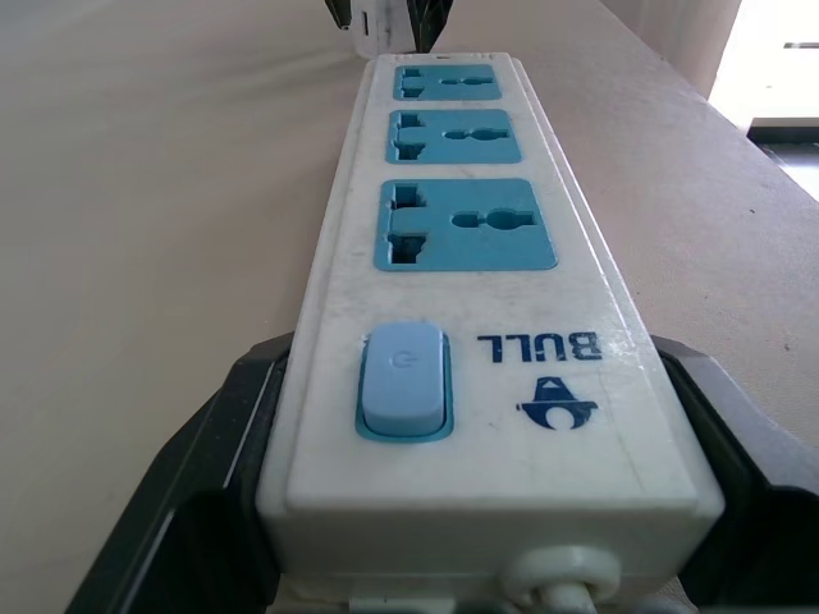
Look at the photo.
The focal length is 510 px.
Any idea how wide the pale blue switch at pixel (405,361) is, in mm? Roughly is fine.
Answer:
10mm.
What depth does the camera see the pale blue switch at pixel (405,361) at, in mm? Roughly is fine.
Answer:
68mm.
